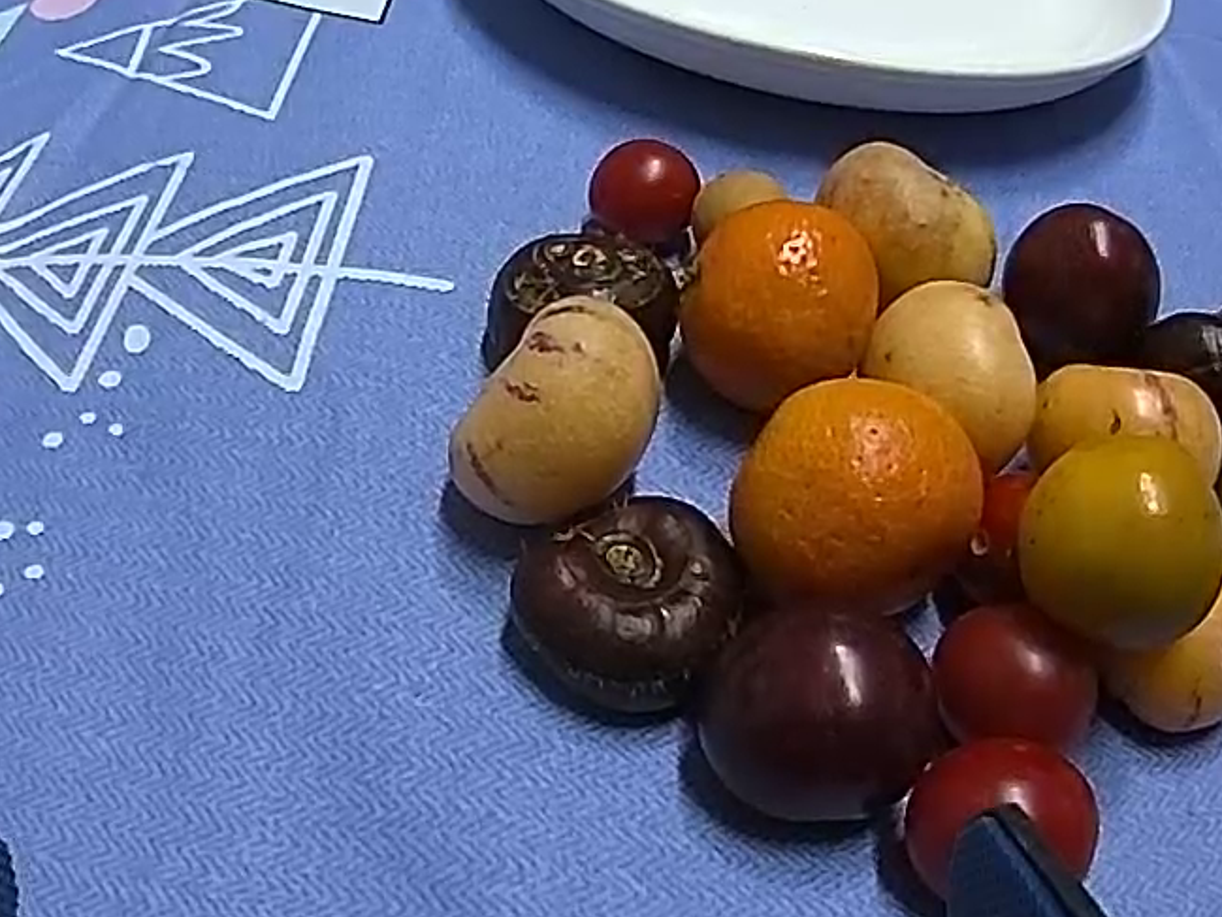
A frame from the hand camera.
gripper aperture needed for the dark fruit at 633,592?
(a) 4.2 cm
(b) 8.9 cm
a
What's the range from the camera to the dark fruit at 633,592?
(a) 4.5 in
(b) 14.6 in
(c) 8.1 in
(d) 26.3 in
c
